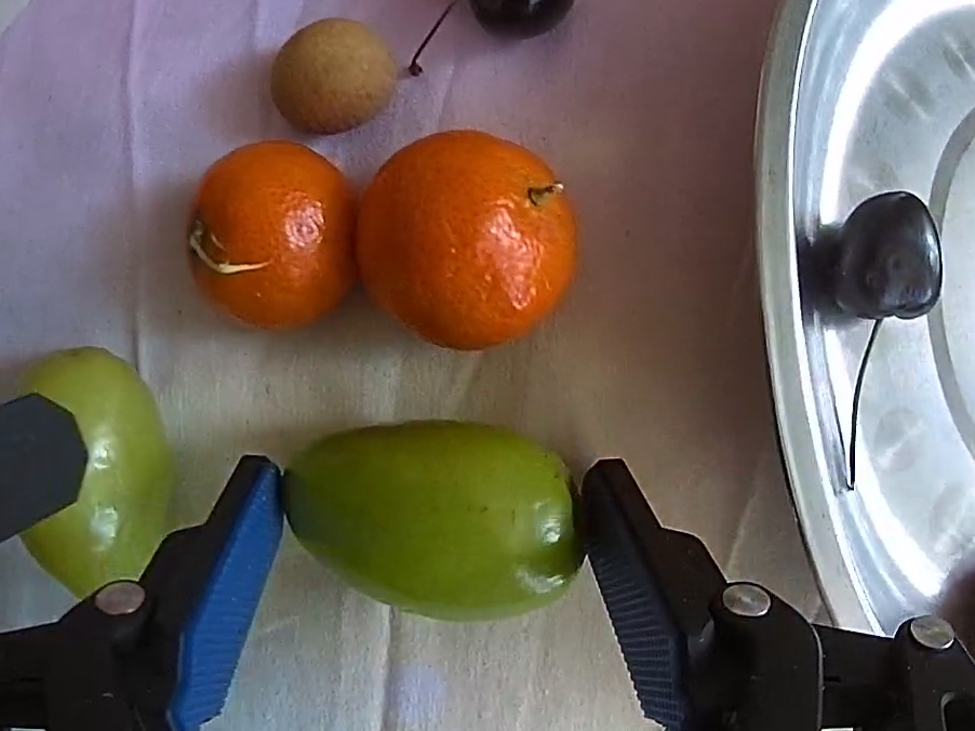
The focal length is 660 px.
Which is smaller in real life, the green fruit @ (436,518) or the brown longan @ (333,75)?

brown longan

To land on the cherry @ (884,258), should the brown longan @ (333,75) move up or down on screen?

down

Relative to the green fruit @ (436,518), where is the cherry @ (884,258) along the camera's left/right, up/down and forward/back axes? (in inches) Positive means right and up and forward.

+3.5, +1.7, +0.3

In the picture, is the brown longan @ (333,75) further left or further right than the cherry @ (884,258)?

left

